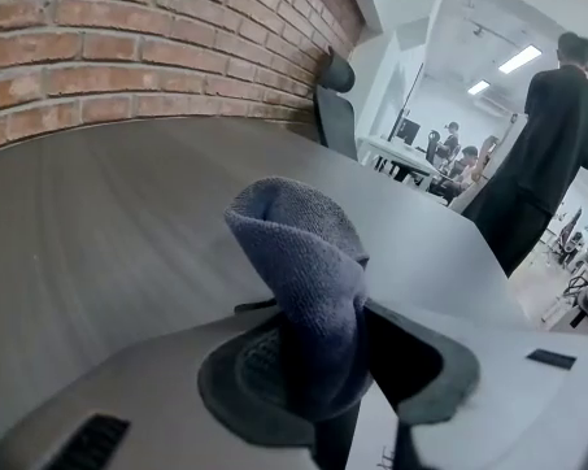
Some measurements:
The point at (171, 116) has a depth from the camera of 401 mm.
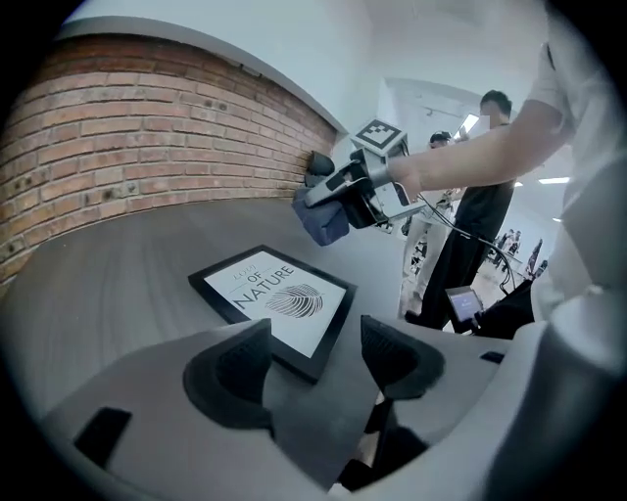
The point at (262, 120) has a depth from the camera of 622 mm.
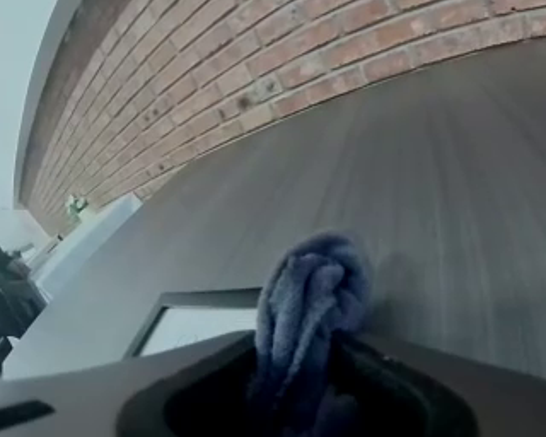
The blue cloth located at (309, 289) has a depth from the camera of 105 mm.
